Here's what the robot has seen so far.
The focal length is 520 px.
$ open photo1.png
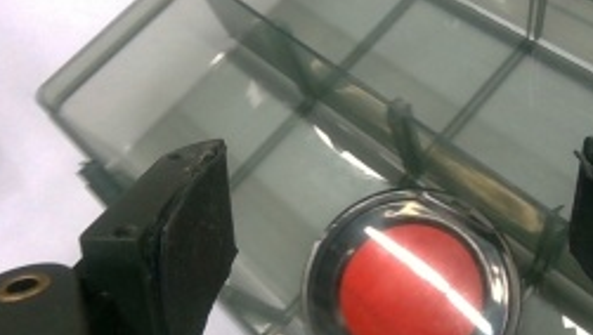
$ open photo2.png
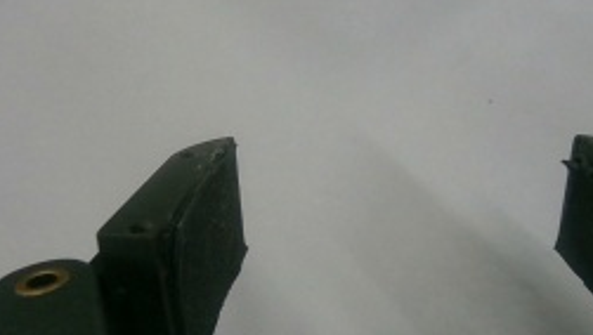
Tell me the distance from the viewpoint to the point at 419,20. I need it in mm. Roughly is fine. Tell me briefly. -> About 168 mm.
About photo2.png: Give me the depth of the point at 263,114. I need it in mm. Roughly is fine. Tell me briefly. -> Roughly 171 mm from the viewpoint.
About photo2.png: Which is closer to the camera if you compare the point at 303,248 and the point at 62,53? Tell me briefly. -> The point at 303,248 is the nearer one.
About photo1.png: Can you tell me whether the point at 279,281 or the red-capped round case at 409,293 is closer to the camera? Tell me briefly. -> The red-capped round case at 409,293, by the look of it.
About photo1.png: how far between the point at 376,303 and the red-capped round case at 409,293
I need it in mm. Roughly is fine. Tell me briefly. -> Roughly 10 mm.
